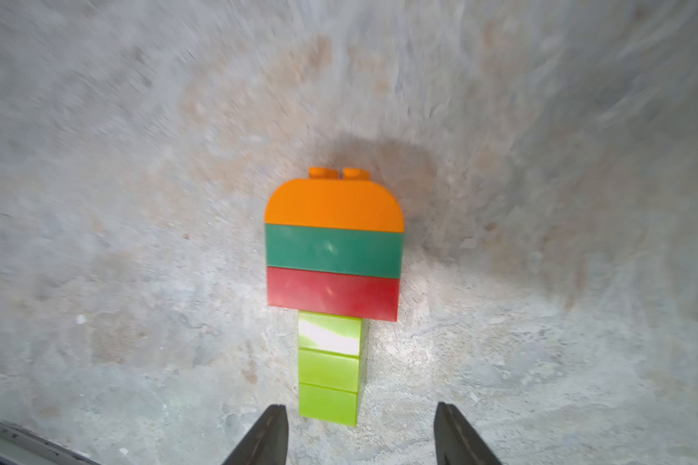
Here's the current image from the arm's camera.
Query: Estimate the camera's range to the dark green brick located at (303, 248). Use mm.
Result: 122
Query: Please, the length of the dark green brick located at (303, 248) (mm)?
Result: 60
